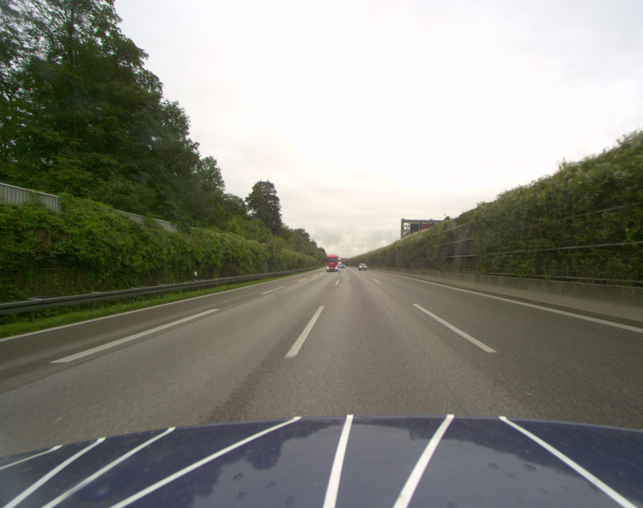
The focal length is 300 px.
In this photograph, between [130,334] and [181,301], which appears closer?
[130,334]

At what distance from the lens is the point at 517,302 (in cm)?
1064

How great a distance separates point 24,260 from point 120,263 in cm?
351

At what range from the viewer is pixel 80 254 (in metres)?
12.4

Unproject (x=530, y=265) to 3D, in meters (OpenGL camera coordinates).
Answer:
(8.48, -0.48, -11.15)

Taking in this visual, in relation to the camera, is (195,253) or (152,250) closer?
(152,250)

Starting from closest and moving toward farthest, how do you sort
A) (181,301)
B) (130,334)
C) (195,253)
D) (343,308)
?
1. (130,334)
2. (343,308)
3. (181,301)
4. (195,253)

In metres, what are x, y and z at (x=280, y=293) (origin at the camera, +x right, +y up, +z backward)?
(-2.32, -2.37, -17.85)

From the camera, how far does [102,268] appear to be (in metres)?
13.6

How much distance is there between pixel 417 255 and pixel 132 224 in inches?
985

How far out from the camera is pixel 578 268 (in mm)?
8639

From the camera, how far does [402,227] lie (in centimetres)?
4480

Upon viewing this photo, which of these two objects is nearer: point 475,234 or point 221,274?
point 475,234

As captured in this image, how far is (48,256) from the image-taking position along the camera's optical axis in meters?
11.6

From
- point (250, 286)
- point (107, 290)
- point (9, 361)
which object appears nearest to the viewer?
point (9, 361)

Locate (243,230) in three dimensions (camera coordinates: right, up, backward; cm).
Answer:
(-937, 275, -3826)

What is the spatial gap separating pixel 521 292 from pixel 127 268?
1746cm

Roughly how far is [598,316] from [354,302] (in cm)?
807

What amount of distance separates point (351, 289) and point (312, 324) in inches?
424

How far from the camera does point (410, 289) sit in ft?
57.4

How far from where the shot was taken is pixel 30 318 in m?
9.55

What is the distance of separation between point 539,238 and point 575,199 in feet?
7.80

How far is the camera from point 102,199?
15.6 m
